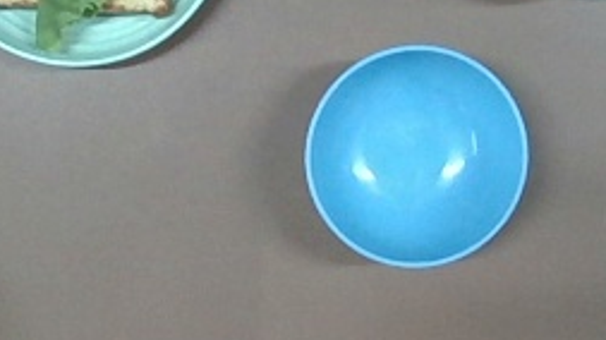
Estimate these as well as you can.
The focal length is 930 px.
Query: Grasp planning: width of the blue bowl near 415,140? Use centimetres. Round it.
Result: 14
